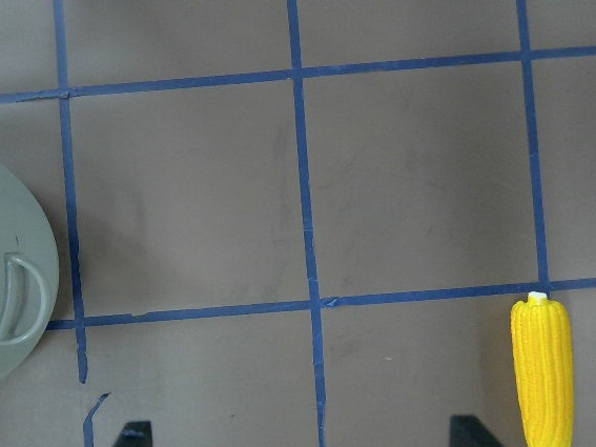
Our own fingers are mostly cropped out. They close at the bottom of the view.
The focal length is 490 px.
Prompt: How far the fingers are from the yellow corn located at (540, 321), in millimeters? Leave out the unit.
Response: 394

